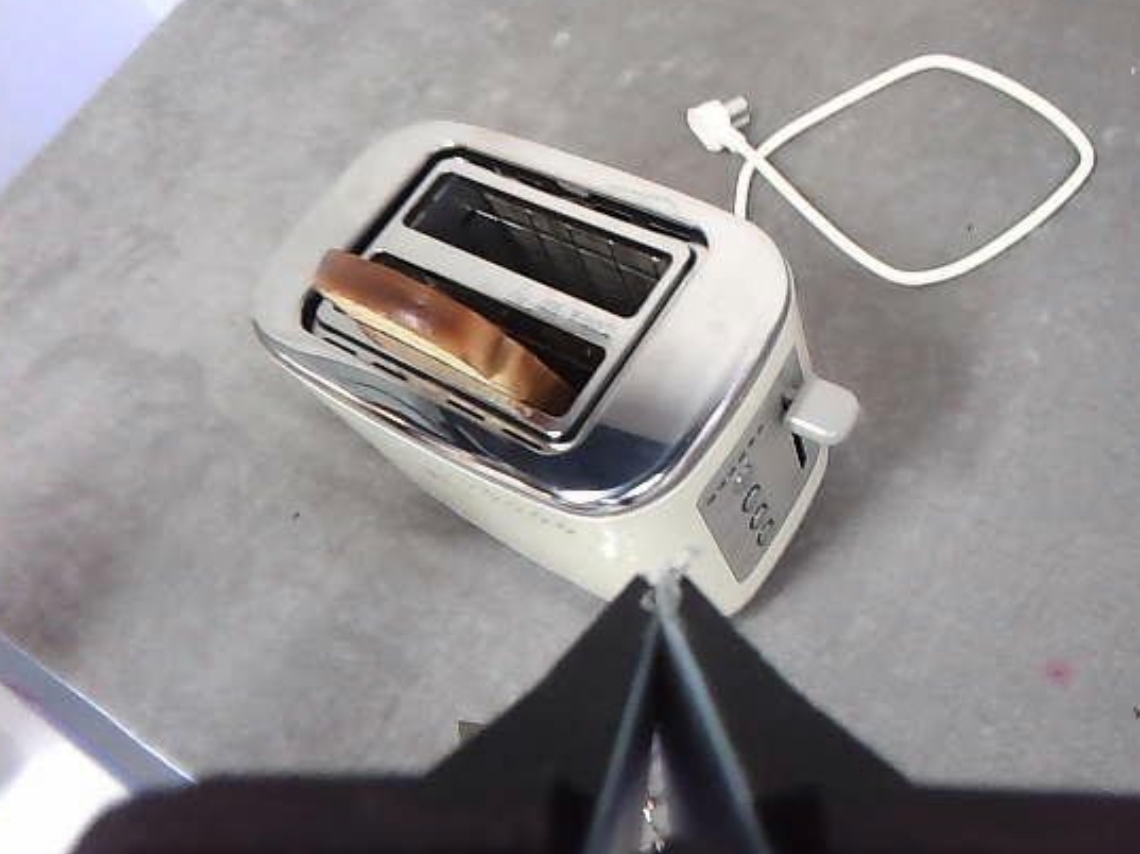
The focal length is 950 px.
Measured from the camera, the bread is 354 mm away.
Width-wise, the pale knob comes in at 28 mm.
